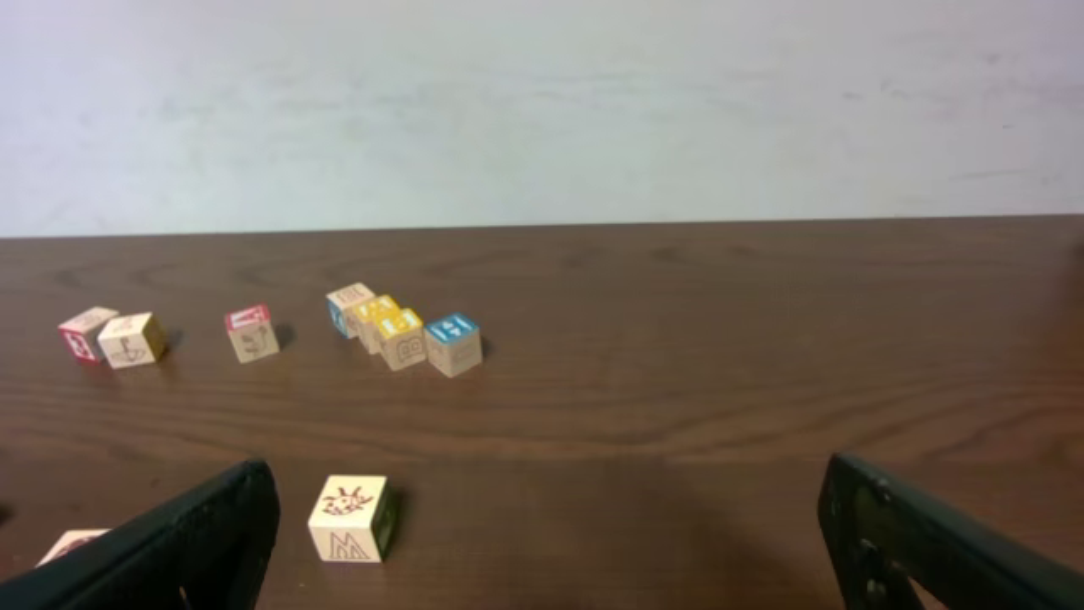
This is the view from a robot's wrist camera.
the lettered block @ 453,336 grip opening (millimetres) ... 38
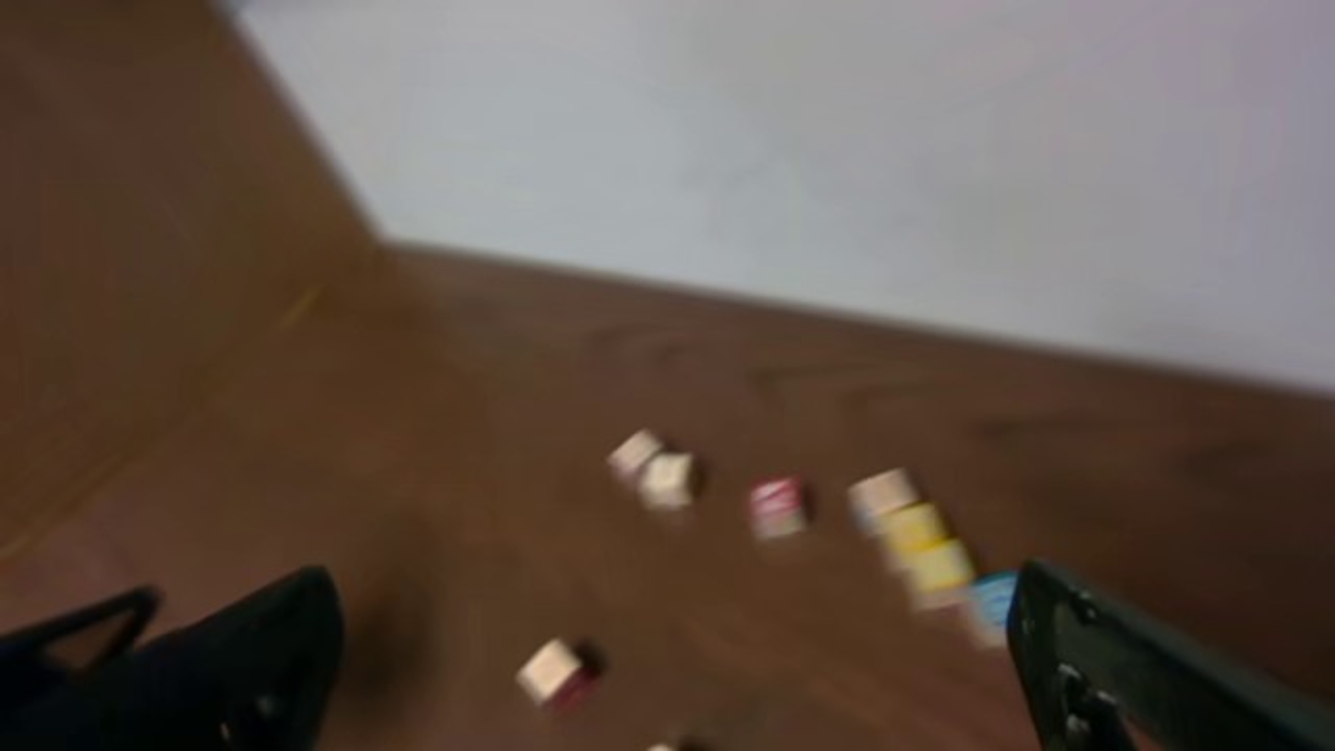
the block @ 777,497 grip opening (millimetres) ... 37
